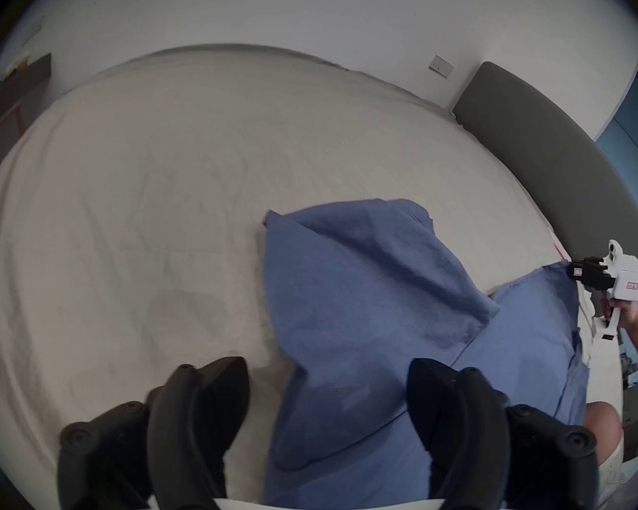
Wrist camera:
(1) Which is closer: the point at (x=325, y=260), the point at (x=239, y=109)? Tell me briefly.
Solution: The point at (x=325, y=260) is nearer.
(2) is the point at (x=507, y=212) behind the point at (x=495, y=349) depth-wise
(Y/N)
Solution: Y.
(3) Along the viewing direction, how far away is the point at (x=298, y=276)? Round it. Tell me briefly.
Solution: 5 inches or so.
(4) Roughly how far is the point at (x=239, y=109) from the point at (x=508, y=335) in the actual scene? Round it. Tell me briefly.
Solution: Looks like 18 inches.
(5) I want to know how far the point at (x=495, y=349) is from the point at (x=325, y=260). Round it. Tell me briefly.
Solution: Straight line: 8 inches.
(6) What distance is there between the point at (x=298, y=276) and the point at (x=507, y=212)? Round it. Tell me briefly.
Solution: 21 inches
